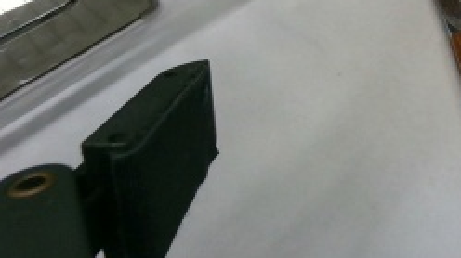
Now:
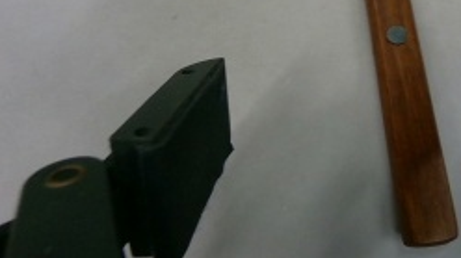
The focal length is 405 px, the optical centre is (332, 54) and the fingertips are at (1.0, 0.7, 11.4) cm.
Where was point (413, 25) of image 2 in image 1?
out of view
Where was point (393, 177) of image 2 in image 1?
out of view
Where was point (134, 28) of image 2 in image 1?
[313, 78]
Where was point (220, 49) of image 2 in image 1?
[369, 95]
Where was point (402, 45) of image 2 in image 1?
out of view
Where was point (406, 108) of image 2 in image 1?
out of view
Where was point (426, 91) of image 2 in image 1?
out of view
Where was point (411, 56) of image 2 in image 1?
out of view
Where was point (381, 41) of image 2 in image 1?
out of view
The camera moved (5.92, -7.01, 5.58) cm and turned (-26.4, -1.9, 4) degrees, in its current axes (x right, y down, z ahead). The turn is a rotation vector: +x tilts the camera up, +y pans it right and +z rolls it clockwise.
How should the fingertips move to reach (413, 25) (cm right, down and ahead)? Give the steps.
Match in image 1: out of view, so can't triangulate
Depth by eye ≈ 12.4 cm
Right of the camera = (x − centre x) × depth / focal length = (413 − 332) × 12.4 / 405 = 2.5 cm
Down from the camera = (y − centre y) × depth / focal length = (25 − 54) × 12.4 / 405 = -0.9 cm
Offset = (right, down, depth) − fingertips = (2.5, -0.9, 12.4) − (1.0, 0.7, 11.4) = (1.5, -1.6, 1.0) cm
Between the fingers? maybe
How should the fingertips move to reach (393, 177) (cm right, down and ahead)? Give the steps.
Match in image 1: out of view, so can't triangulate
Depth by eye ≈ 12.5 cm
Right of the camera = (x − centre x) × depth / focal length = (393 − 332) × 12.5 / 405 = 1.9 cm
Down from the camera = (y − centre y) × depth / focal length = (177 − 54) × 12.5 / 405 = 3.8 cm
Offset = (right, down, depth) − fingertips = (1.9, 3.8, 12.5) − (1.0, 0.7, 11.4) = (0.9, 3.1, 1.1) cm
Between the fingers? no
